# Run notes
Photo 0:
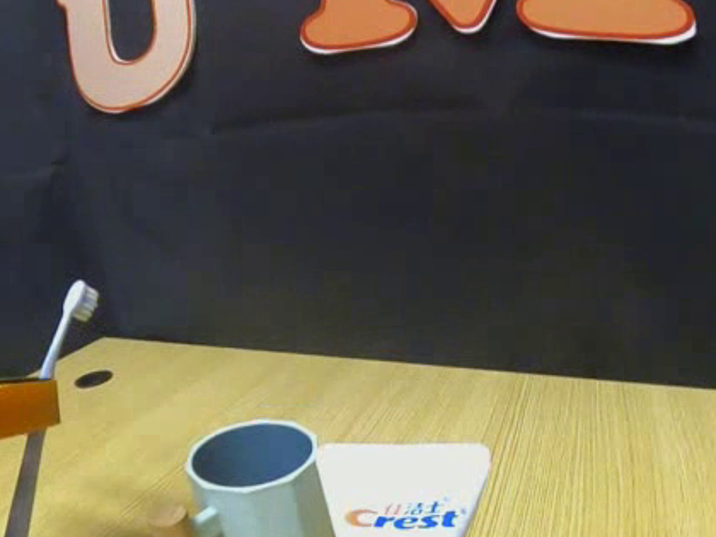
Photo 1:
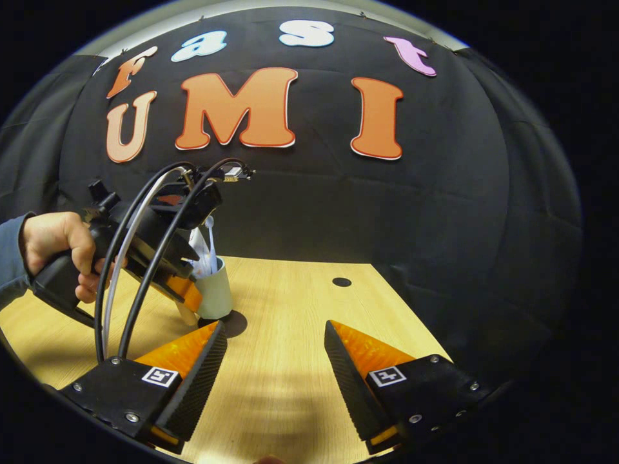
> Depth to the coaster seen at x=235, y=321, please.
About 13.3 in
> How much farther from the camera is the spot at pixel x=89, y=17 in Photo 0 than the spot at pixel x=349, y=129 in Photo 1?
6.2 in
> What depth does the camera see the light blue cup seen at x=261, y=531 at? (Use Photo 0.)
About 10.6 in
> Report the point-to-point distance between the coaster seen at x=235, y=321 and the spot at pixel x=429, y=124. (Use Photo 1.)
About 32.1 in
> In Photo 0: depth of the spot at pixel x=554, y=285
About 22.2 in
